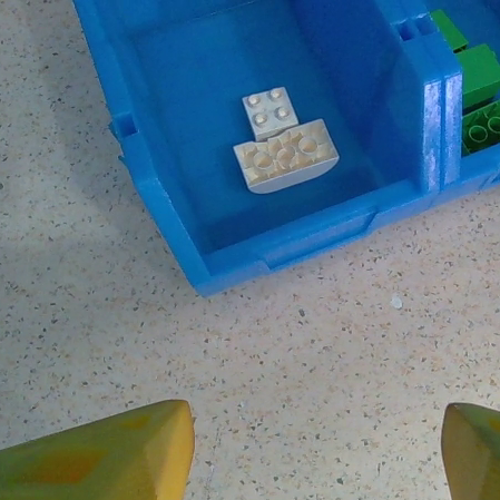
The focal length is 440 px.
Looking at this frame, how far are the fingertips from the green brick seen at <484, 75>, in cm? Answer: 29 cm
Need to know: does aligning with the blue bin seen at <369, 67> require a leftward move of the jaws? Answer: No
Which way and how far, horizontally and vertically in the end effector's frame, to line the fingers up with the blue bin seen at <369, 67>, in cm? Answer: Right: 3 cm, up: 6 cm
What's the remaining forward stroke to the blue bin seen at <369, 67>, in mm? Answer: 212 mm
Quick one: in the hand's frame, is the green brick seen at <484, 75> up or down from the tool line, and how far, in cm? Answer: Up: 6 cm
